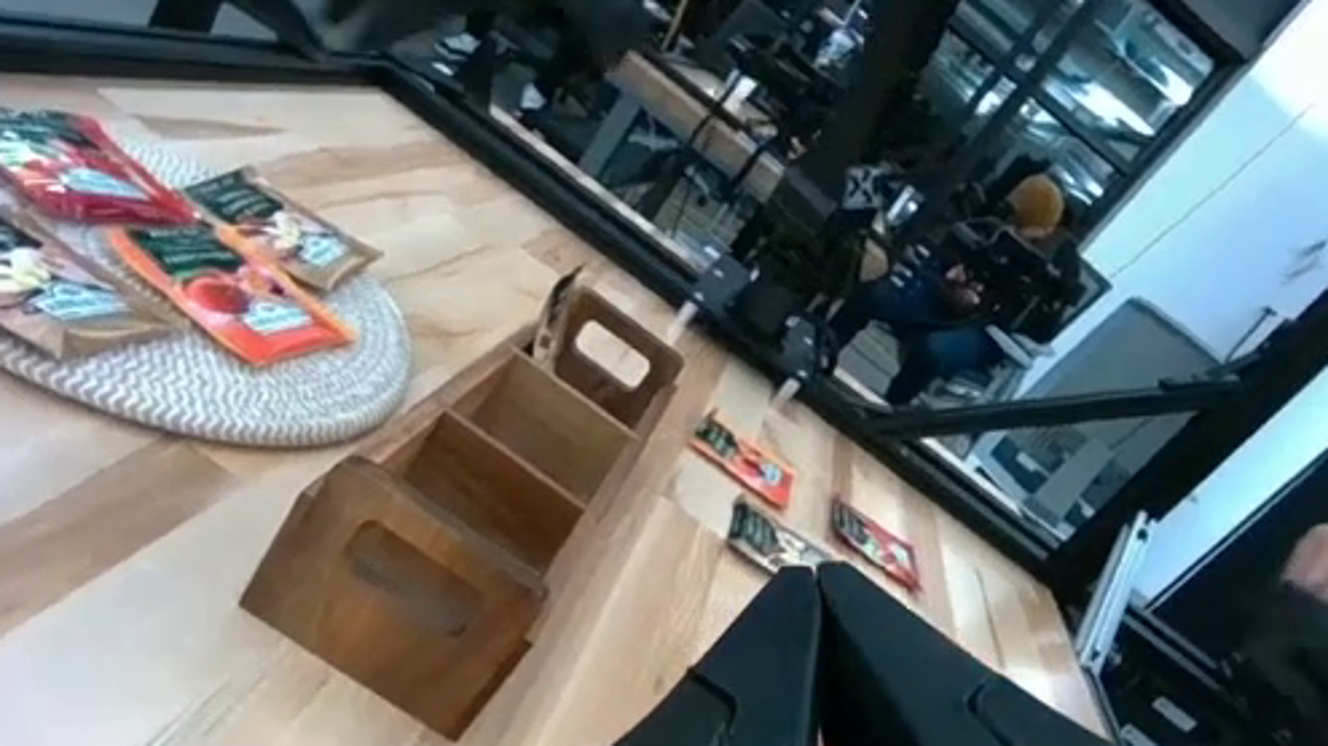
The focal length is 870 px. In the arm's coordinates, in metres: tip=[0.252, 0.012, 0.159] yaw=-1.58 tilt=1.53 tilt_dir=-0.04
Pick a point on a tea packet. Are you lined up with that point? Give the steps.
Tea packet: pixel (320, 256)
Going straight down, the gripper lands: below the image
Error right in the image ≈ -0.161 m
Error up in the image ≈ 0.321 m
Image right, in the arm's axes = (cos(yaw), sin(yaw)) = (cos(-1.58), sin(-1.58)) = (-0.009, -1.000)
Image up, in the arm's axes = (-sin(yaw), cos(yaw)) = (1.000, -0.009)
Move = error right * image right + error up * image up = -0.161 * (-0.009, -1.000) + 0.321 * (1.000, -0.009) = (0.322, 0.158) m
Goal = tip + move = (0.252, 0.012) + (0.322, 0.158) = (0.574, 0.170) m
Distance to move = sqrt(0.322^2 + 0.158^2) = 0.359 m
Lined up (within 0.02 m)? 0.359 >= 0.02, so no
